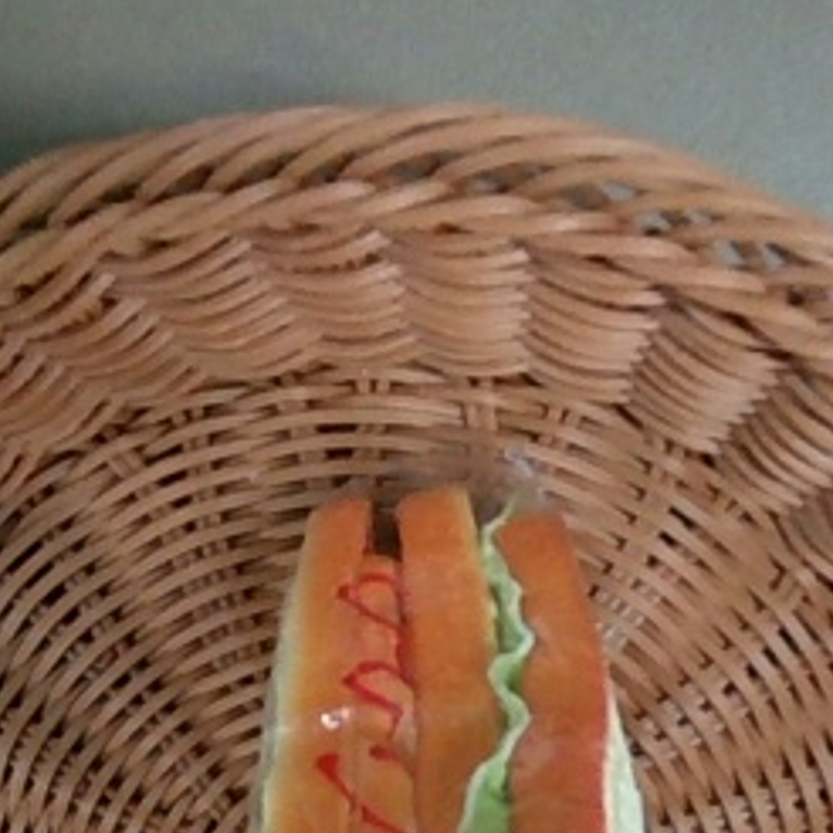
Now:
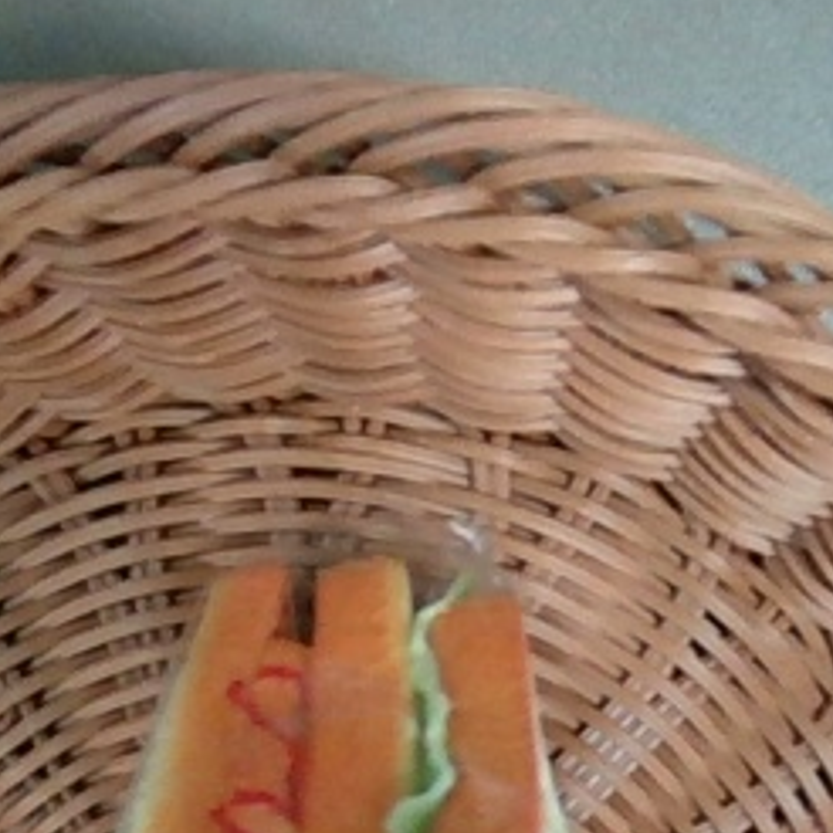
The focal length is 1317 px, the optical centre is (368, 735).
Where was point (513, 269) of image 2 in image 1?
[477, 242]
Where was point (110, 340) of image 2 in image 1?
[164, 335]
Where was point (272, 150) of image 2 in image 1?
[279, 171]
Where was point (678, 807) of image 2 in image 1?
[665, 672]
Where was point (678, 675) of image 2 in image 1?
[653, 562]
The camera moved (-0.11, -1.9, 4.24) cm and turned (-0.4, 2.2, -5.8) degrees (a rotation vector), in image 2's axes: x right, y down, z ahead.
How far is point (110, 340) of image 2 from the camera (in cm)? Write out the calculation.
In image 1: (164, 335)
Lens distortion: small
Without the rotation = (164, 335) rotated by (0.4, -2.2, 5.8) degrees = (154, 301)
Disparity in x = 154 − 110 = 44 px
Pixels from centre = 154 − 368 = -214 px
Depth = (focal length × move right − pixels from centre × move ahead) ÷ disparity = (1317 × (-0.11) − (-214) × 4.24) ÷ 44 = (-144.87 − (-907.36)) ÷ 44 = 762.49 ÷ 44 = 17.3 cm
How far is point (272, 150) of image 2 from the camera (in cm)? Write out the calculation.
In image 1: (279, 171)
Lens distortion: small
Without the rotation = (279, 171) rotated by (0.4, -2.2, 5.8) degrees = (286, 150)
Disparity in x = 286 − 272 = 14 px
Pixels from centre = 286 − 368 = -82 px
Depth = (focal length × move right − pixels from centre × move ahead) ÷ disparity = (1317 × (-0.11) − (-82) × 4.24) ÷ 14 = (-144.87 − (-347.68)) ÷ 14 = 202.81 ÷ 14 = 14.5 cm
